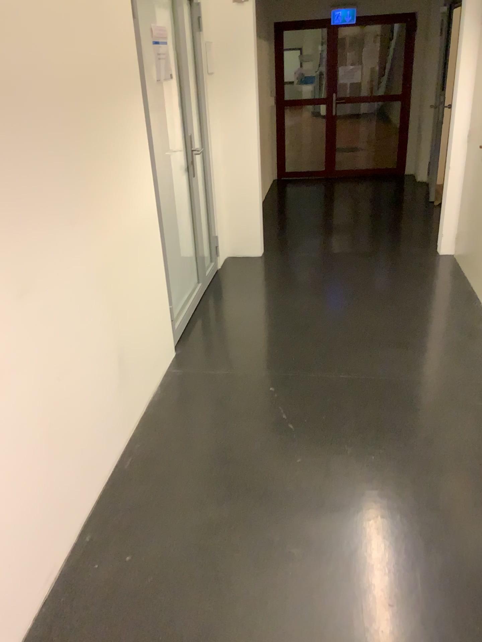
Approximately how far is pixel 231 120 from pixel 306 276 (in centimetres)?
137

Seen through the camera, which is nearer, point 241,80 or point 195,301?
point 195,301

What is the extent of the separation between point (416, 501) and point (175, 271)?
2.04 meters

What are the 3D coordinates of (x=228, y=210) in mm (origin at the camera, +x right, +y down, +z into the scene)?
(-97, -879, 4543)

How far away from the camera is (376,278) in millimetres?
4117

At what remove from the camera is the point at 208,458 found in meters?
2.32

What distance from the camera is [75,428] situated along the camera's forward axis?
1.96 meters

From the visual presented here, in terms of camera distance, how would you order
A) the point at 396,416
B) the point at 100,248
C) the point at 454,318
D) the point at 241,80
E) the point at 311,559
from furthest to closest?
the point at 241,80 → the point at 454,318 → the point at 396,416 → the point at 100,248 → the point at 311,559

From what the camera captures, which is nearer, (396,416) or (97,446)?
(97,446)

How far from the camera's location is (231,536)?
1.93 m

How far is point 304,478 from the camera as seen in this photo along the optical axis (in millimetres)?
2182

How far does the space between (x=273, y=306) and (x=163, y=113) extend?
4.77ft

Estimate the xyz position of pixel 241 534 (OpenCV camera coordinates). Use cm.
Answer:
(0, 80, 194)

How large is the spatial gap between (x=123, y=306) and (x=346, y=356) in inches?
52.9

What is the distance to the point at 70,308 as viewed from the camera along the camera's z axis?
74.9 inches

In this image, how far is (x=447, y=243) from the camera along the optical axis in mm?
4375

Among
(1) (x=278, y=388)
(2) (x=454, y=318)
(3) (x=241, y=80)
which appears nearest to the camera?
(1) (x=278, y=388)

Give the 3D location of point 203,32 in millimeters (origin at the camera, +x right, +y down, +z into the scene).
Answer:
(-274, -2109, 4004)

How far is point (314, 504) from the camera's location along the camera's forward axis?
80.9 inches

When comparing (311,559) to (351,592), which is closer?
(351,592)

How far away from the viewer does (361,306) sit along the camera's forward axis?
3.69 m

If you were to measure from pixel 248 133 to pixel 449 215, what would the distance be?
175 centimetres

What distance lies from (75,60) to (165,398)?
5.28 ft
